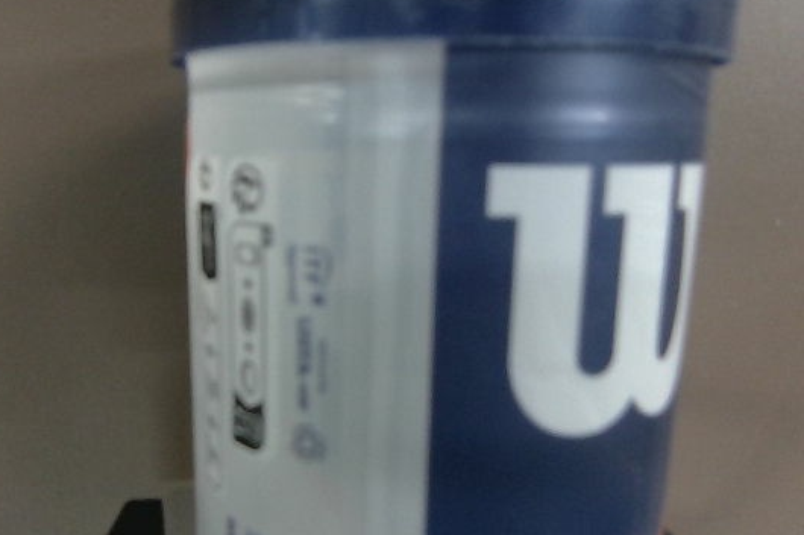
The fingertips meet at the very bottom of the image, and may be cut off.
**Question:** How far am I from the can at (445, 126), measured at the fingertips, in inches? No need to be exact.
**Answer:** 4 in

